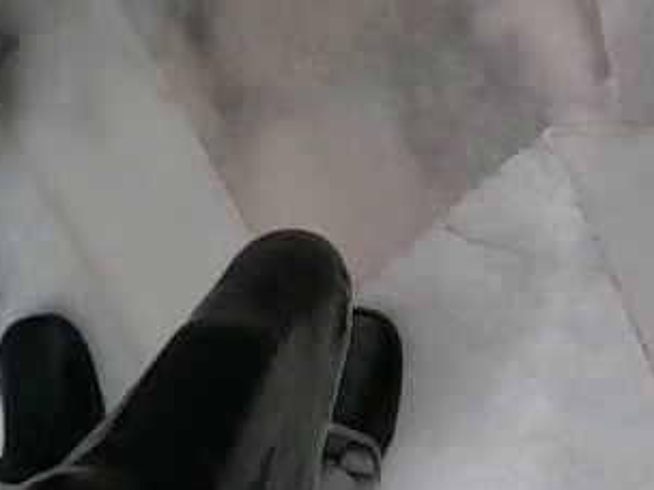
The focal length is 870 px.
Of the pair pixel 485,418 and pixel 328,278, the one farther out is pixel 485,418.
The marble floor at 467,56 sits 60.6cm from the camera.
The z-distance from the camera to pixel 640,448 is 59.4cm.
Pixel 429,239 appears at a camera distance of 61.8cm.
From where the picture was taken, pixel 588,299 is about 59.7cm away.
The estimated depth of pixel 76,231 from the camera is 66.7cm.
